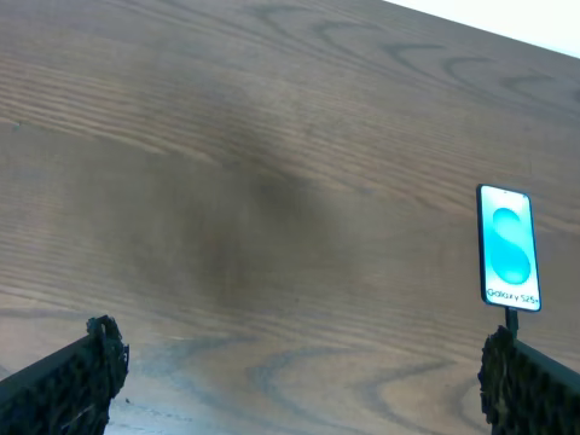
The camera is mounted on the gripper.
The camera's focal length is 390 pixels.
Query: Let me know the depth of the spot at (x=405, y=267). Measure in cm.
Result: 44.8 centimetres
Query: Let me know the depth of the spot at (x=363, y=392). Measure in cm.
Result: 38.8 centimetres
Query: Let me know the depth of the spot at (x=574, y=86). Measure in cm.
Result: 63.3 centimetres
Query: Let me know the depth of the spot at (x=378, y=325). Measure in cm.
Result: 41.6 centimetres
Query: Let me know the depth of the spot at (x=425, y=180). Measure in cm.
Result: 50.0 centimetres
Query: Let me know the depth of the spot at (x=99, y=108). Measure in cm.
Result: 44.7 centimetres
